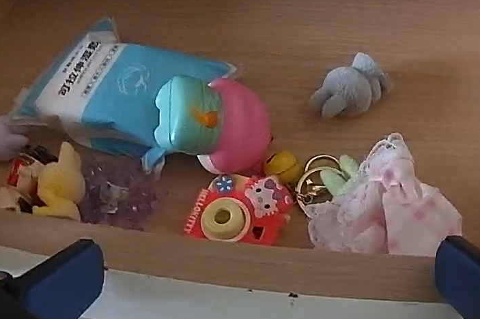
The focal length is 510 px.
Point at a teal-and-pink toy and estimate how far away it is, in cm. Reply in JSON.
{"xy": [216, 120], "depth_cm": 26.1}
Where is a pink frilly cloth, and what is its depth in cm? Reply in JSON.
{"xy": [387, 210], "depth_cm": 19.8}
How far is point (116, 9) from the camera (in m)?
0.36
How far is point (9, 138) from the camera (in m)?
0.30
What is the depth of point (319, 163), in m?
0.28
